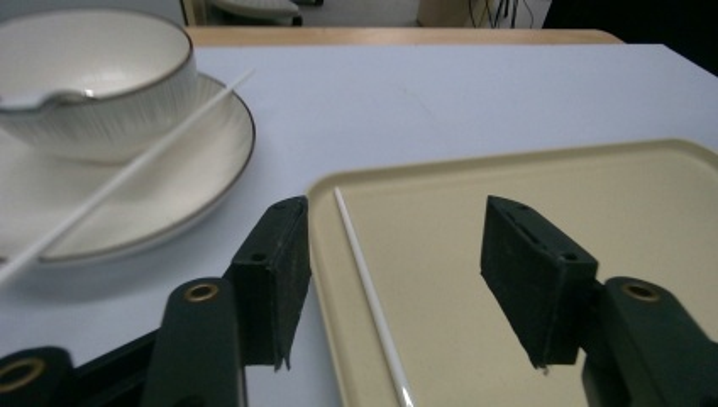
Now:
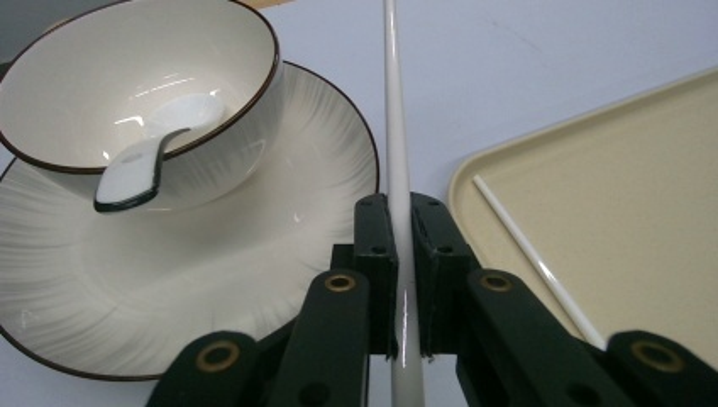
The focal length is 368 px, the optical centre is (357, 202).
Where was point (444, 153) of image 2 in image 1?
[322, 171]
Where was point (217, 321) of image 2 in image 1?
[83, 248]
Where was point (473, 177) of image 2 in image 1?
[334, 188]
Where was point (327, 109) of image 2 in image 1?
[234, 119]
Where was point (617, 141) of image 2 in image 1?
[462, 187]
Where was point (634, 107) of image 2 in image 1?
[483, 165]
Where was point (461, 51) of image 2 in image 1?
[368, 105]
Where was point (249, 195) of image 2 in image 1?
[151, 169]
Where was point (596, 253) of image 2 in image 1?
[410, 260]
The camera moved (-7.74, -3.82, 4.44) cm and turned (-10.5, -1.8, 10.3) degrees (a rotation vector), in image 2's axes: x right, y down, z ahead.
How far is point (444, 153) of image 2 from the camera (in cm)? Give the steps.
Same point in image 1: (322, 171)
Lens distortion: small
With the camera's turn undone = (322, 171) rotated by (10.5, 1.8, -10.3) degrees = (321, 108)
Shift in x = 321 - 444 = -123 px
Pixels from centre = 321 - 357 = -36 px
Depth = (focal length * move right - pixels from centre * move ahead) / shift = (368 * (-7.74) - (-36) * 4.44) / (-123) = (-2848.32 - (-159.84)) / (-123) = -2688.48 / (-123) = 21.9 cm
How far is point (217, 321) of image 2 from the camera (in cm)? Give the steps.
Same point in image 1: (83, 248)
Lens distortion: small
With the camera's turn undone = (83, 248) rotated by (10.5, 1.8, -10.3) degrees = (111, 226)
Shift in x = 111 - 217 = -106 px
Pixels from centre = 111 - 357 = -246 px
Depth = (focal length * move right - pixels from centre * move ahead) / shift = (368 * (-7.74) - (-246) * 4.44) / (-106) = (-2848.32 - (-1092.24)) / (-106) = -1756.08 / (-106) = 16.6 cm
